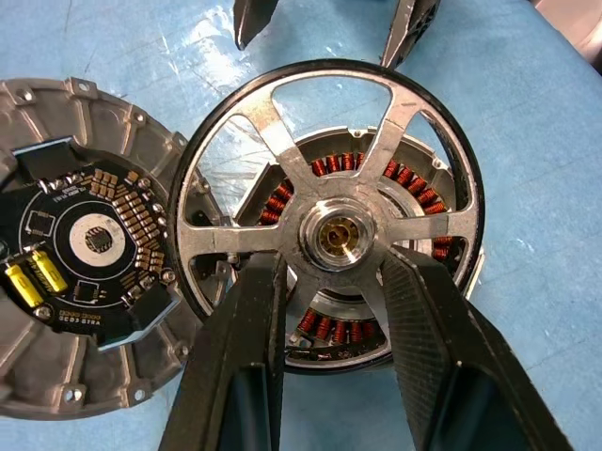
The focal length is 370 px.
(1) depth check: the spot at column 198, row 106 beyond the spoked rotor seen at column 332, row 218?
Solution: yes
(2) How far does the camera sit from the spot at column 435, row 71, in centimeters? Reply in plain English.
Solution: In camera coordinates, the spot at column 435, row 71 has a depth of 21.2 cm.
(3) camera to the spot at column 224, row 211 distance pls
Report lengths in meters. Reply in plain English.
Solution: The spot at column 224, row 211 has a depth from the camera of 0.187 m.
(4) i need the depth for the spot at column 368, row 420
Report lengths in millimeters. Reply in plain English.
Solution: The spot at column 368, row 420 appears at a camera distance of 151 mm.
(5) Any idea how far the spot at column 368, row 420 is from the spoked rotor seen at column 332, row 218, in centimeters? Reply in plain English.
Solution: From the spot at column 368, row 420 to the spoked rotor seen at column 332, row 218 it is 10.1 cm.
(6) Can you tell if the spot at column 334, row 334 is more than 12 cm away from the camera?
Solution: yes
